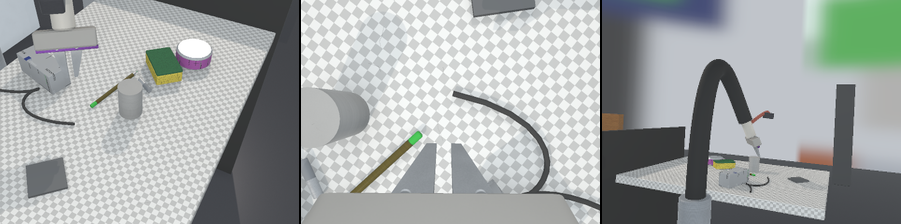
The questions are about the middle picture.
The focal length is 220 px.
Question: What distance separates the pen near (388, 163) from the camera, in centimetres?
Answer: 23.3 cm

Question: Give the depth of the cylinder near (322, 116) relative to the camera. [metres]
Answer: 0.173 m

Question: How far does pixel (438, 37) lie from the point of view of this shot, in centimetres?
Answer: 23.7 cm

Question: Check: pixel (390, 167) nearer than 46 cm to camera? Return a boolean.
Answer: true

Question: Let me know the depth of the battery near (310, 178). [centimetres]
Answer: 23.2 cm

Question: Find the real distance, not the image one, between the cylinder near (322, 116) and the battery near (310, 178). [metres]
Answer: 0.101 m

